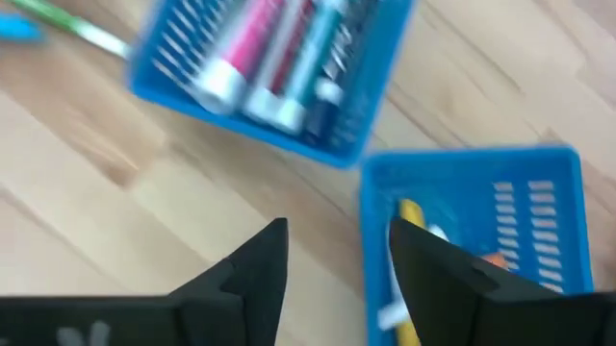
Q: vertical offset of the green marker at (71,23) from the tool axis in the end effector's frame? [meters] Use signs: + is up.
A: 0.076
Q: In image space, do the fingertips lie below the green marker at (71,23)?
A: yes
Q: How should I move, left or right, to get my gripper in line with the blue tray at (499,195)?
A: right
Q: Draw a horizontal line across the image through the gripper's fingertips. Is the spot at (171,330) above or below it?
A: below
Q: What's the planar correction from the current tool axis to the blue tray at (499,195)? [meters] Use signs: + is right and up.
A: [0.112, -0.027]
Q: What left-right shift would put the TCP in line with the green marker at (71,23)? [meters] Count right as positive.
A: -0.154
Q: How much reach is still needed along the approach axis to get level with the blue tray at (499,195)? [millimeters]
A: 88
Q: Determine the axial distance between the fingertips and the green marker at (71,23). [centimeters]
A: 11.1
